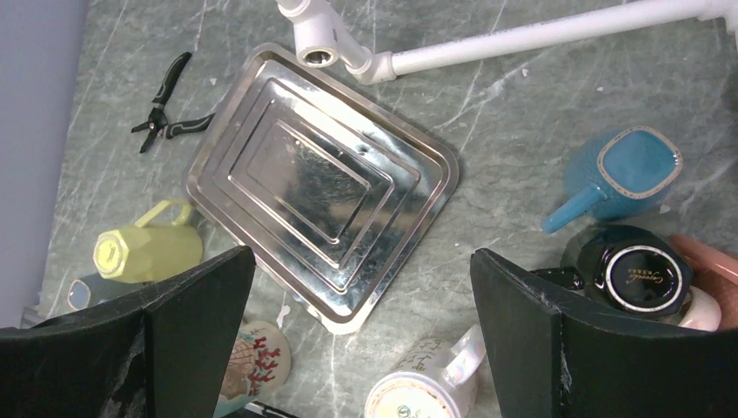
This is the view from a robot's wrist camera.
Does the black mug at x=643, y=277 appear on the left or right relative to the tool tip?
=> right
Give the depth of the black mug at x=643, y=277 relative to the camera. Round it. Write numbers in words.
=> twenty-seven centimetres
